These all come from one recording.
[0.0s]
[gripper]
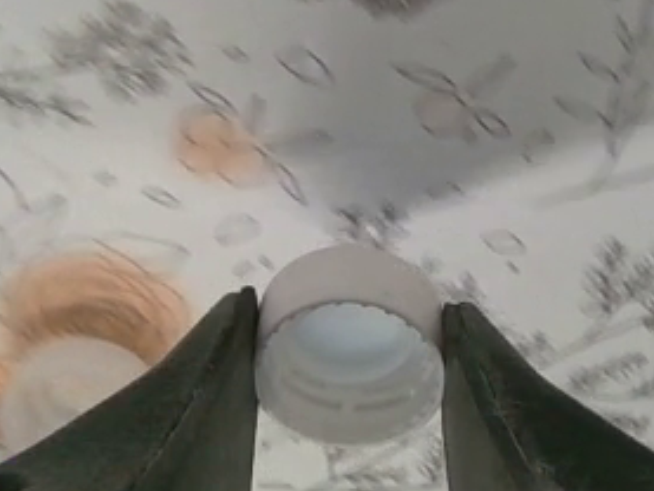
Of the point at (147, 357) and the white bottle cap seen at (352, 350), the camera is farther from the point at (147, 357).
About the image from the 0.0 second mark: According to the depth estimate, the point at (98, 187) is 6.8 inches from the camera.
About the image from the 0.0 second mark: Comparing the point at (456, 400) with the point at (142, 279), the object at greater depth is the point at (142, 279).
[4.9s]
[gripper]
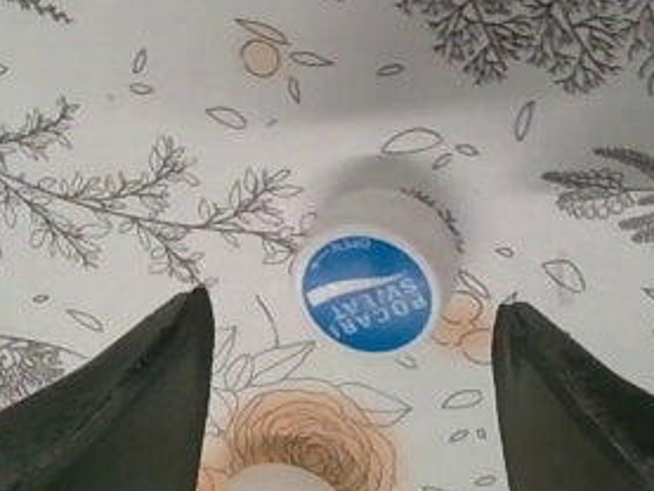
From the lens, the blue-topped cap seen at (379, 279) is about 6.6 inches away.
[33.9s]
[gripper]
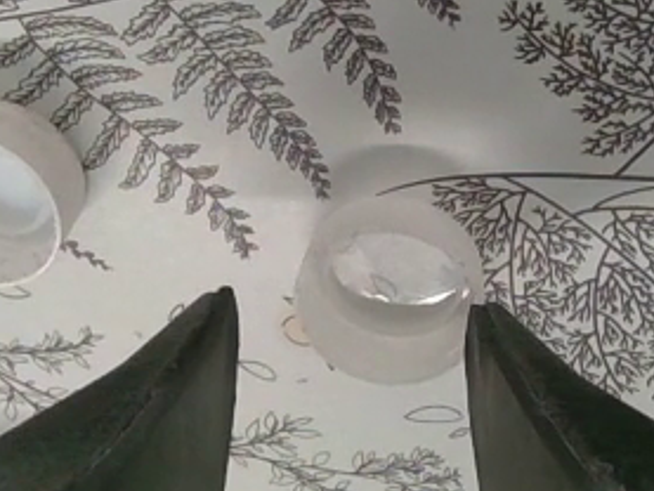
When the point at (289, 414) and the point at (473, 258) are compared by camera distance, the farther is the point at (289, 414).
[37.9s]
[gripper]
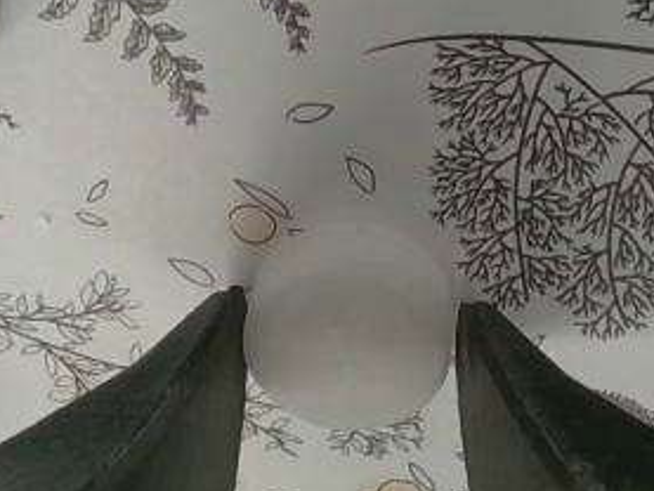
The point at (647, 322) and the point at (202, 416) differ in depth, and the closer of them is the point at (202, 416).
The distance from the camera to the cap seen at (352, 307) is 5.4 inches.
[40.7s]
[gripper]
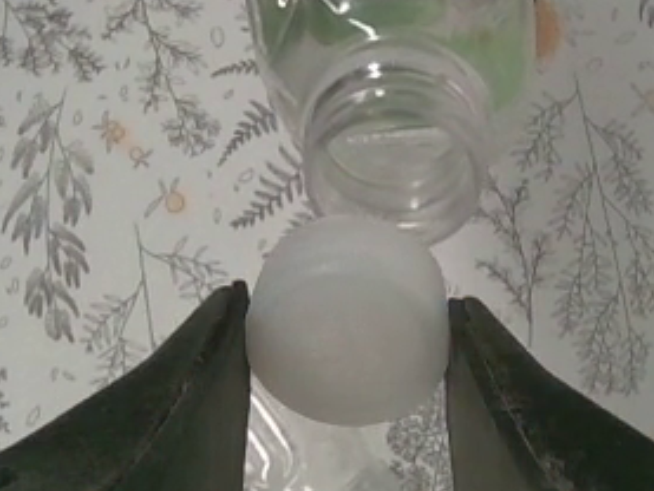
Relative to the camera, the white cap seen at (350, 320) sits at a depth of 5.4 inches.
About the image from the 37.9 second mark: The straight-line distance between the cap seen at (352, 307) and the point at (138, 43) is 1.9 inches.
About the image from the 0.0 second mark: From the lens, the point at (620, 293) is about 6.9 inches away.
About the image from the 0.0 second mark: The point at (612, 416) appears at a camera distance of 7.7 inches.
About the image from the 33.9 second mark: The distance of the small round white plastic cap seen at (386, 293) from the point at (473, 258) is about 0.7 inches.
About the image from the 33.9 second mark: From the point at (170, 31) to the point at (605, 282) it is 3.4 inches.
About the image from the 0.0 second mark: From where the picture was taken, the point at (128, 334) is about 7.7 inches away.
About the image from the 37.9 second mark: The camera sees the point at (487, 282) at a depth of 5.8 inches.
